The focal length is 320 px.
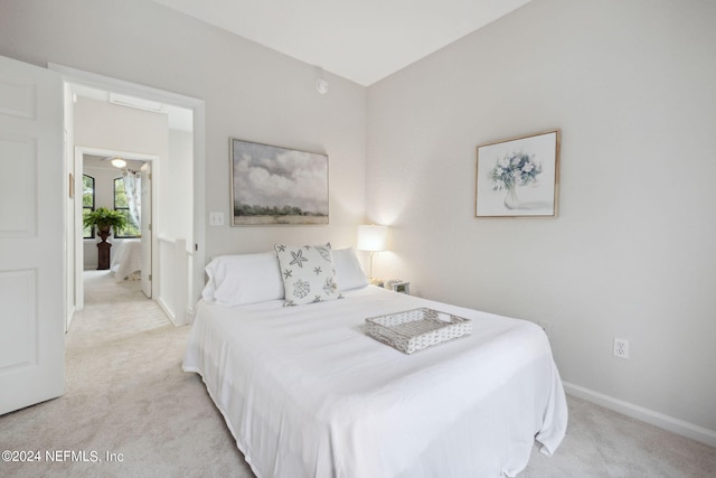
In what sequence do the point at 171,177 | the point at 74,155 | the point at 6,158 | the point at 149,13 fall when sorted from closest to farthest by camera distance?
the point at 6,158, the point at 149,13, the point at 74,155, the point at 171,177

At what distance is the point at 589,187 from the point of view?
2.03m

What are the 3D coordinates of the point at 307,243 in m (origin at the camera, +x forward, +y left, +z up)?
(3.17, 0.51, -0.05)

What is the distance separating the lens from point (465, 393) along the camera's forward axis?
3.97 feet

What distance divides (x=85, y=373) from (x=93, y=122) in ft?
10.7

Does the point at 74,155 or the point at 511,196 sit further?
the point at 74,155

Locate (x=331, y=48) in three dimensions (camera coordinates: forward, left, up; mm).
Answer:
(2883, 240, 1738)

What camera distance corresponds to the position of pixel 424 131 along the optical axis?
9.99 ft

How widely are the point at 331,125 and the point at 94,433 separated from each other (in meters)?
3.01

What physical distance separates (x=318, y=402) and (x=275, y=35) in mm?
2859

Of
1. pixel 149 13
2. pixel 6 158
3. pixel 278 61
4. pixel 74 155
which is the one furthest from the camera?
pixel 74 155

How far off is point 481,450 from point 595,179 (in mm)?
1755

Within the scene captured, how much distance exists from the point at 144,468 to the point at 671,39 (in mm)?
3485

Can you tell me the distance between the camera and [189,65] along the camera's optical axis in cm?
246

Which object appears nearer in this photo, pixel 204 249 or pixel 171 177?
pixel 204 249

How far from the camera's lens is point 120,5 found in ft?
7.10

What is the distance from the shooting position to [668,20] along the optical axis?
1.75m

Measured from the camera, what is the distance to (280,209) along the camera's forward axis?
2.96m

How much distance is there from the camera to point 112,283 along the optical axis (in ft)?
18.2

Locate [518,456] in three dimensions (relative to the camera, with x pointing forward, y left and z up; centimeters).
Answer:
(144, -74, -99)

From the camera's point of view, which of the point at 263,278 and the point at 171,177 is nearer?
the point at 263,278

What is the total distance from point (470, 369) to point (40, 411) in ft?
8.05

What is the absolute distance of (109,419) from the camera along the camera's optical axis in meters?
1.82
